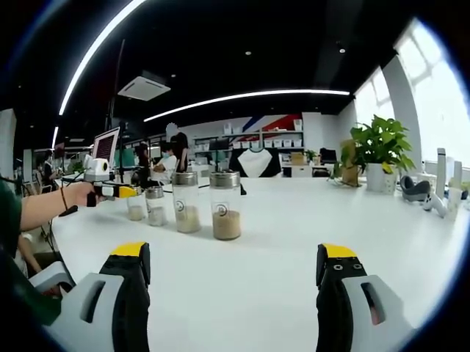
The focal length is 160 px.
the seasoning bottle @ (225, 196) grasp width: 5 centimeters
